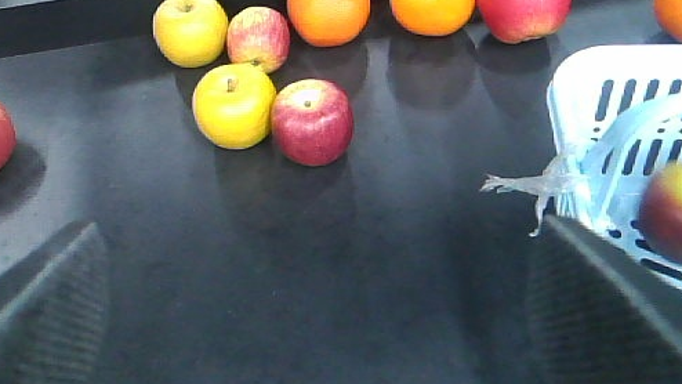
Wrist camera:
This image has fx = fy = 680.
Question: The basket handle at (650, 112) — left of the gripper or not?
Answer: no

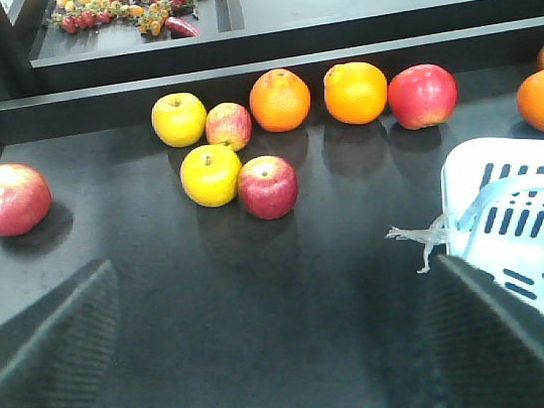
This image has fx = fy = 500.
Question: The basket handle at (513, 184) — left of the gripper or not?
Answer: no

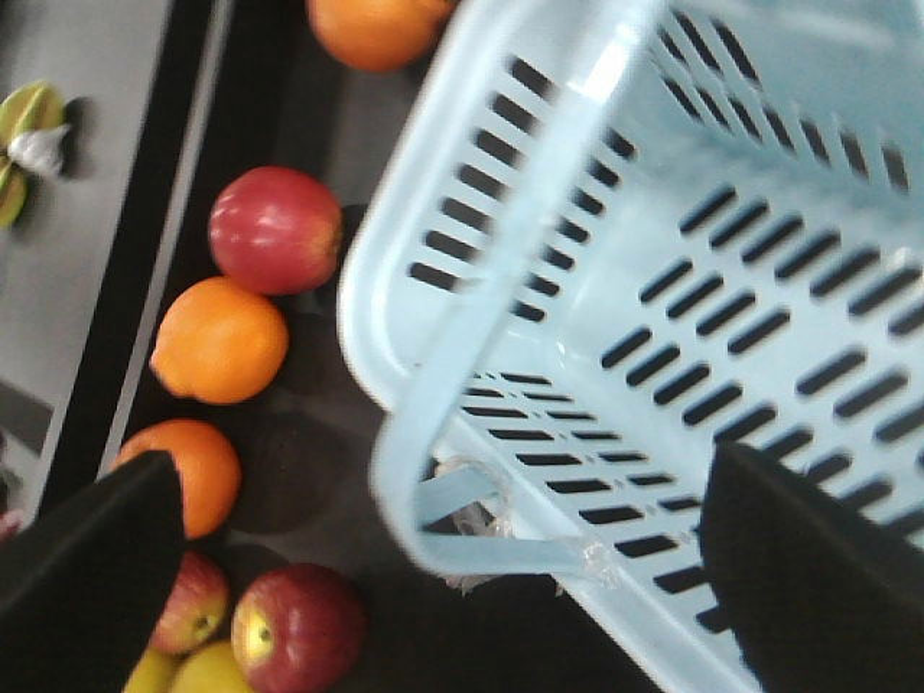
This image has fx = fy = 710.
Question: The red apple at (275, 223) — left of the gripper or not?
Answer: yes

